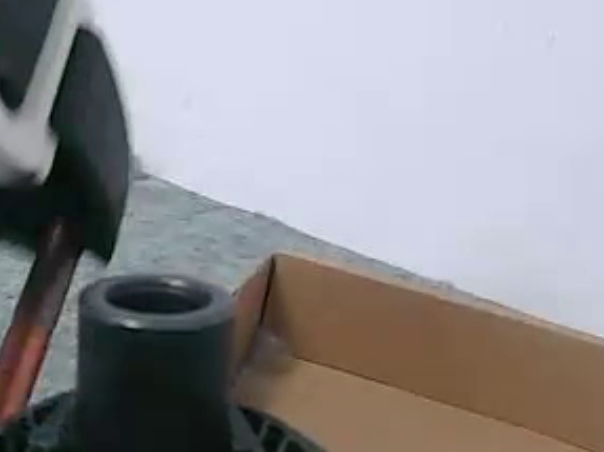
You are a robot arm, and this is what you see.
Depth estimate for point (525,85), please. I'd estimate 48.0 centimeters.
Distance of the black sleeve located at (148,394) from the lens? It's 10.2 centimeters away.
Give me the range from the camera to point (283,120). It's 53.4 centimeters away.
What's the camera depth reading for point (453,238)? Point (453,238) sits about 51.3 centimeters away.
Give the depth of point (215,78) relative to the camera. Close to 54.3 centimeters.
